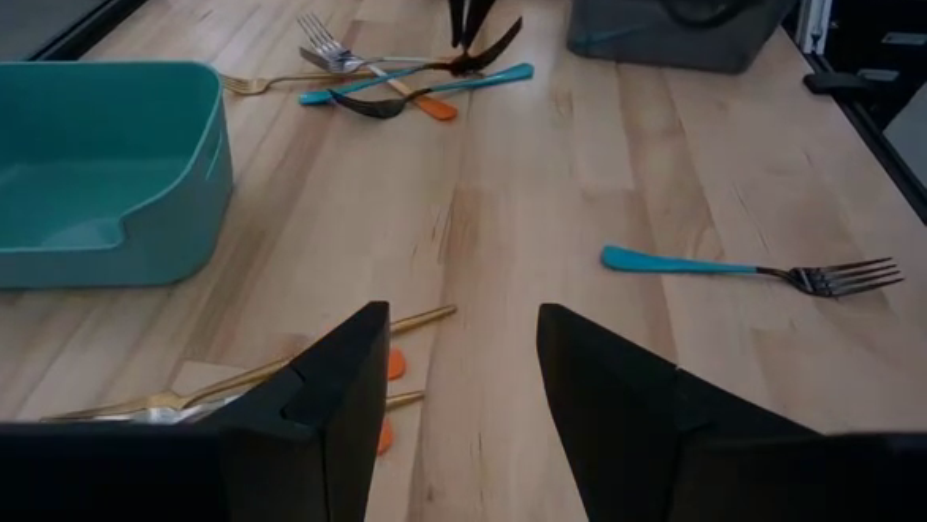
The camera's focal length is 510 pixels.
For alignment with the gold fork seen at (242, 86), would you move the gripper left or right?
Left.
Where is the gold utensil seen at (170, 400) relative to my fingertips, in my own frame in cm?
14.2 cm left / 11.2 cm down / 12.3 cm forward.
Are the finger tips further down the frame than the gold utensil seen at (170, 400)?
No.
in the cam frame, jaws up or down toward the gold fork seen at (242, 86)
Up.
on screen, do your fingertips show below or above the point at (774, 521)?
Above.
